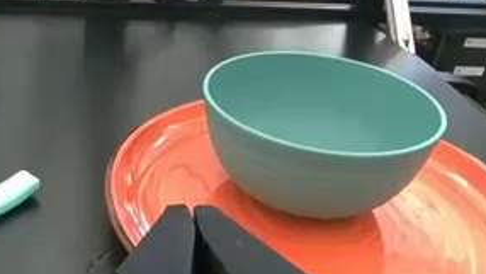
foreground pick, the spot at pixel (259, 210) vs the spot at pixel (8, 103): the spot at pixel (259, 210)
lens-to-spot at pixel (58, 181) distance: 37.7 centimetres
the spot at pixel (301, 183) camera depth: 30.9 centimetres
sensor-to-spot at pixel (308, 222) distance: 36.4 centimetres
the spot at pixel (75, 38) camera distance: 61.0 centimetres
